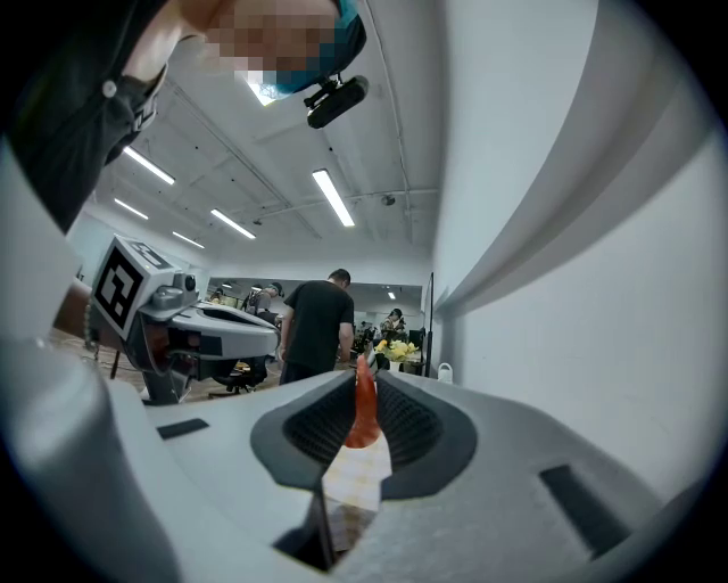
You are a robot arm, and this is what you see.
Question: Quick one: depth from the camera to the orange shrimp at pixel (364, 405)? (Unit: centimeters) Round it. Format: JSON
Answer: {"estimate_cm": 10}

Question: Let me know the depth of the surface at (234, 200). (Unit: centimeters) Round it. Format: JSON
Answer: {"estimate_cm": 354}

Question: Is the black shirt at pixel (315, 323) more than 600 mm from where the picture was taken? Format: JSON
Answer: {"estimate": true}

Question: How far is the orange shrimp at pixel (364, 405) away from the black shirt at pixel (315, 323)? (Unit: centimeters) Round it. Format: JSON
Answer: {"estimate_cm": 111}

